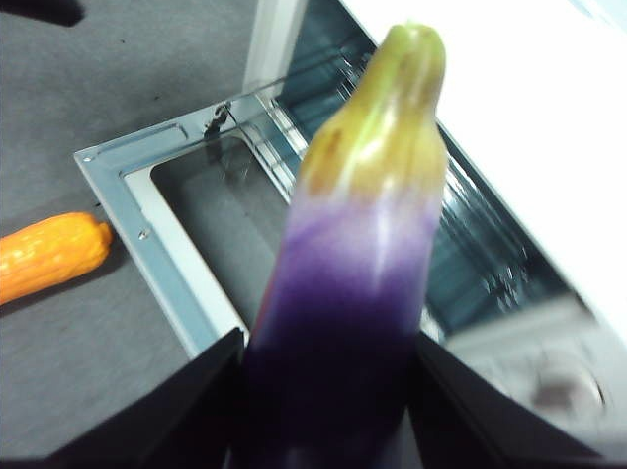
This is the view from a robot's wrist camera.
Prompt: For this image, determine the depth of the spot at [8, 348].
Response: Approx. 12.5 inches.

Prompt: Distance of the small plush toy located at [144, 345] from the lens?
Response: No small plush toy in view.

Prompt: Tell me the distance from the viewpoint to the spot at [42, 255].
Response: Approx. 12.4 inches.

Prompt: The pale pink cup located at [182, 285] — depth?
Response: Not visible.

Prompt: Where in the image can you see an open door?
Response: [185, 245]

